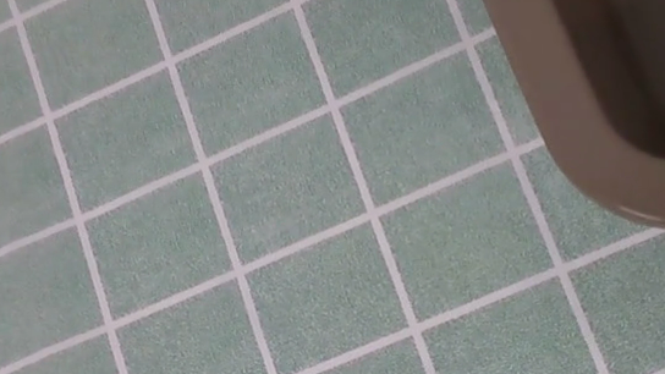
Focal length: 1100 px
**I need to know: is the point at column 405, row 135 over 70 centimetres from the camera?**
no

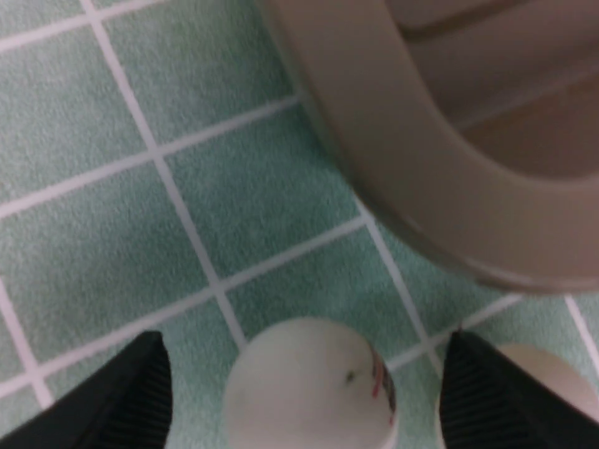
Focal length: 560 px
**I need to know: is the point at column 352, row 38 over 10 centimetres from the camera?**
no

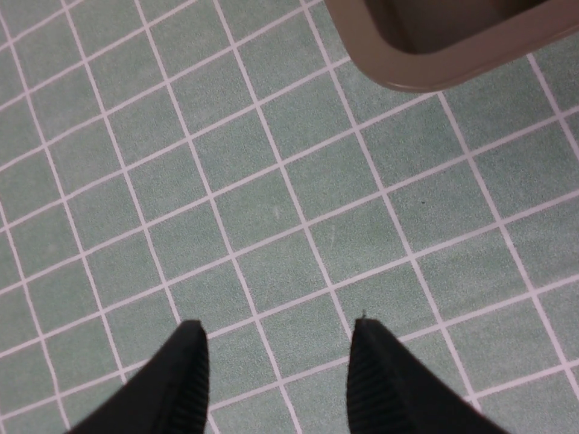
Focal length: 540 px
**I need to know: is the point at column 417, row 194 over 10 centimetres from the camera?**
yes

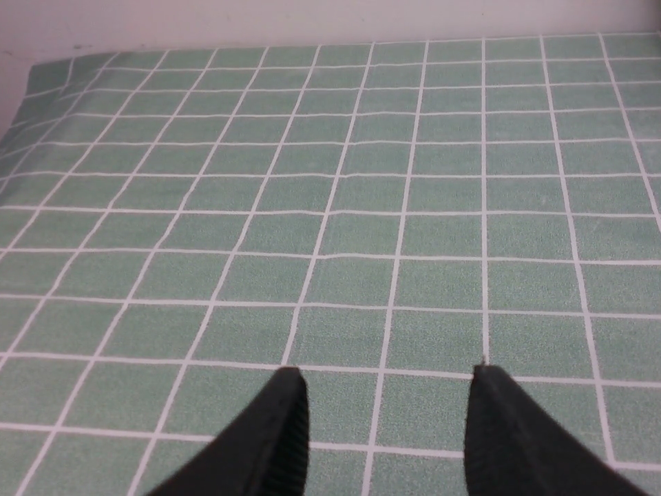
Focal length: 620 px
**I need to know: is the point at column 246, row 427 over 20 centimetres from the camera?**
no

